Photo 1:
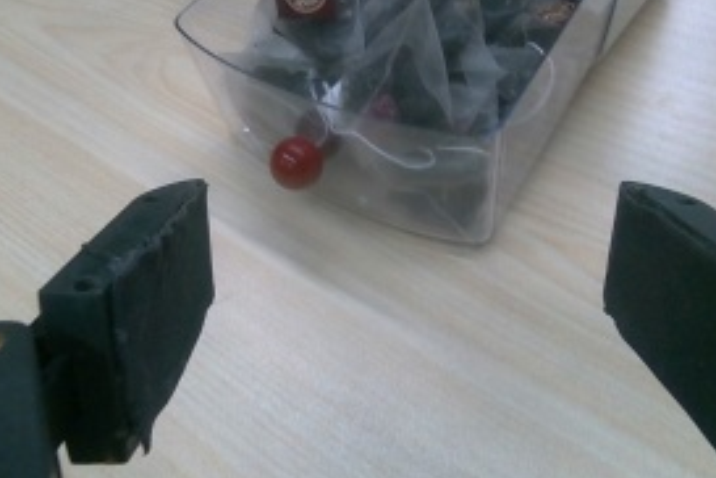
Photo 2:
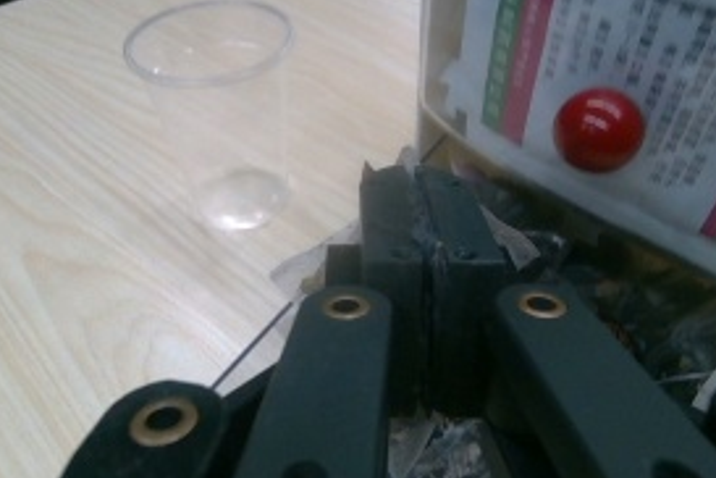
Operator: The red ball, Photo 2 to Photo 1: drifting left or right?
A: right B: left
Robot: B
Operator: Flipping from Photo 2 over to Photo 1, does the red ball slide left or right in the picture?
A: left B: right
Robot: A
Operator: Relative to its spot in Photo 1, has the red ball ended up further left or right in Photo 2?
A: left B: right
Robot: B
